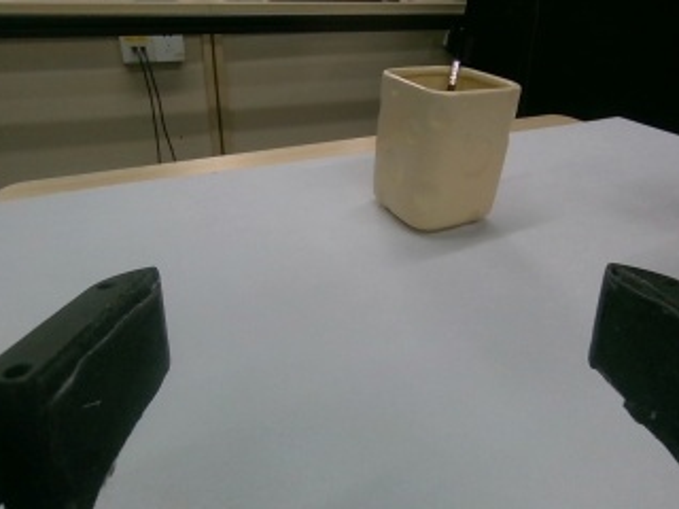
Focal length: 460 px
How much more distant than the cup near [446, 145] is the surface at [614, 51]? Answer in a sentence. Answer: The camera's distance to the surface at [614, 51] is greater than its distance to the cup near [446, 145] by 874 millimetres.
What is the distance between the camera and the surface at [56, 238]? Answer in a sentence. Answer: The camera sees the surface at [56, 238] at a depth of 334 millimetres.
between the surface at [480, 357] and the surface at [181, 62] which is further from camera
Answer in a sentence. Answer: Out of the surface at [480, 357] and the surface at [181, 62], the one further from the camera is the surface at [181, 62].
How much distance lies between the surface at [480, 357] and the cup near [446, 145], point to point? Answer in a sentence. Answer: The cup near [446, 145] lies at a distance from the surface at [480, 357] of about 147 millimetres.
